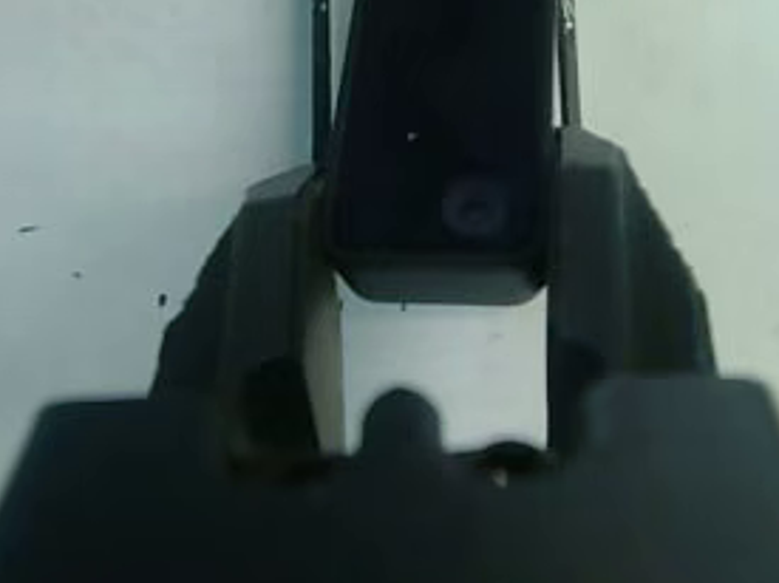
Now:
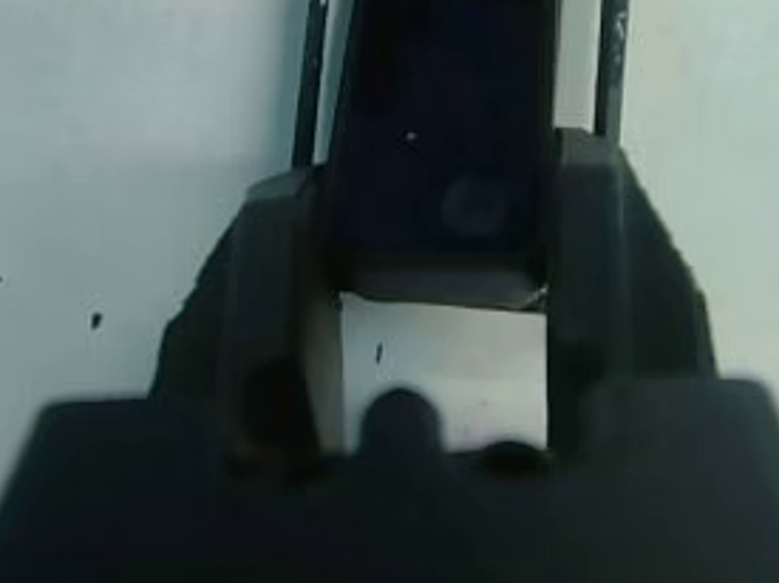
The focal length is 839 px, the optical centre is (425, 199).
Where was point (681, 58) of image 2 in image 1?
[637, 28]
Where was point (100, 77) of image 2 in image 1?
[143, 106]
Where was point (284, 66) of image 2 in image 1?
[296, 78]
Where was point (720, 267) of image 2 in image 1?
[697, 203]
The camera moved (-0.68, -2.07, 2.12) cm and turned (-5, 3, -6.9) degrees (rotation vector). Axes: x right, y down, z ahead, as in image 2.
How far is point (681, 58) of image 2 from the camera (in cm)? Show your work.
Match in image 1: (637, 28)
Lens distortion: small
With the camera's turn undone = (637, 28) rotated by (5, -3, 6.9) degrees = (618, -22)
Disparity in y = -22 - 58 = -80 px
Pixels from centre = -22 - 199 = -221 px
Depth = (focal length * move down - pixels from centre * move ahead) / disparity = (839 * (-2.07) - (-221) * 2.12) / (-80) = (-1736.73 - (-468.52)) / (-80) = -1268.21 / (-80) = 15.9 cm
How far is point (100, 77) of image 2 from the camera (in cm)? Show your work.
Match in image 1: (143, 106)
Lens distortion: small
With the camera's turn undone = (143, 106) rotated by (5, -3, 6.9) degrees = (107, -9)
Disparity in y = -9 - 77 = -86 px
Pixels from centre = -9 - 199 = -208 px
Depth = (focal length * move down - pixels from centre * move ahead) / disparity = (839 * (-2.07) - (-208) * 2.12) / (-86) = (-1736.73 - (-440.96)) / (-86) = -1295.77 / (-86) = 15.1 cm
